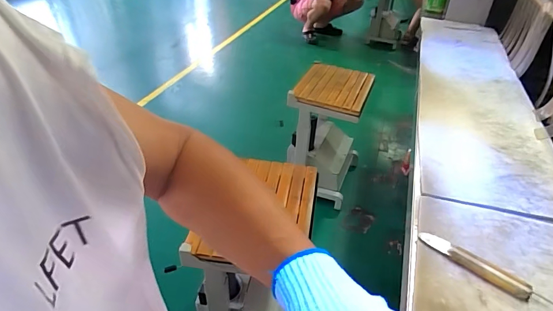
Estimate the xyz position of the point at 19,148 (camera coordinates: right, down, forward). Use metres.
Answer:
(-0.159, -0.004, 0.252)

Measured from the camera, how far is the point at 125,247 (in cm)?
36.8

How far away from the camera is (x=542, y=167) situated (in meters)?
0.698

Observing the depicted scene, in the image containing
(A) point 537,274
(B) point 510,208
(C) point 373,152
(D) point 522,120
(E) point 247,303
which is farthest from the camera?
(C) point 373,152

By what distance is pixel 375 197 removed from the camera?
5.638 ft

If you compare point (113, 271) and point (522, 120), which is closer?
point (113, 271)

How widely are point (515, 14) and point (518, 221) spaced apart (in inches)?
41.55

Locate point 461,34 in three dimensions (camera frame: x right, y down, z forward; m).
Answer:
(0.741, -0.485, 1.392)

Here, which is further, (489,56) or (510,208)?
(489,56)

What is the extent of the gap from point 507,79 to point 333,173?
2.582 feet

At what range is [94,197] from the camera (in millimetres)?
320

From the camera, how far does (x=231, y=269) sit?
839 millimetres

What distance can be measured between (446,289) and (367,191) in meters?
1.310

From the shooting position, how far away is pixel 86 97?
0.922ft

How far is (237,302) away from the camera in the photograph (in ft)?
3.316

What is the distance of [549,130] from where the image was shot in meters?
0.812

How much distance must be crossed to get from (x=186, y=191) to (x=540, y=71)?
1.159 m

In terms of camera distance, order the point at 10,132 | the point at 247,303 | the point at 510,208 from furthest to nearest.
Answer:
the point at 247,303
the point at 510,208
the point at 10,132

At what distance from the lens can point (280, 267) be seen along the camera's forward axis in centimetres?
27.6

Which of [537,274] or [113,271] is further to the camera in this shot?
[537,274]

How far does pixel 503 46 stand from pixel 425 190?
40.06 inches

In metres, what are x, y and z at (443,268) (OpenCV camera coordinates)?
(0.245, 0.164, 0.499)

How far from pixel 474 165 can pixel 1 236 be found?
726 mm
